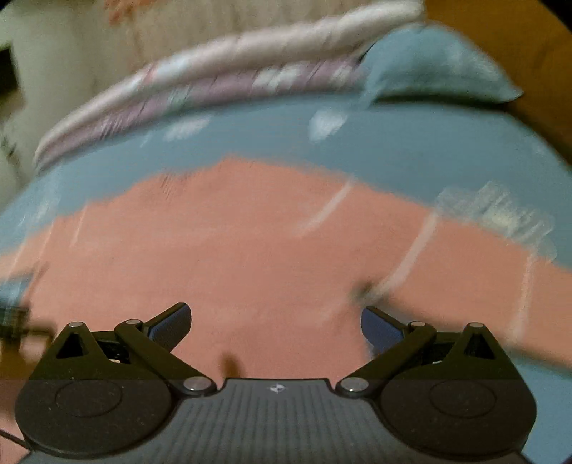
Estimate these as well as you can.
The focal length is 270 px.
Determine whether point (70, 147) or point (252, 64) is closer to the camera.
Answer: point (252, 64)
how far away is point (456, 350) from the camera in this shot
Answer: 6.3 cm
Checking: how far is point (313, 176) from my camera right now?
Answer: 33.2 cm
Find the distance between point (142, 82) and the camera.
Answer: 70.5 cm
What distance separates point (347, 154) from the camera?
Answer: 37.8 cm
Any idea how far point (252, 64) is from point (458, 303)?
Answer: 79.5 cm
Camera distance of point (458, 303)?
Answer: 16.5 cm
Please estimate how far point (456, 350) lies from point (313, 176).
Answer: 29.5 cm
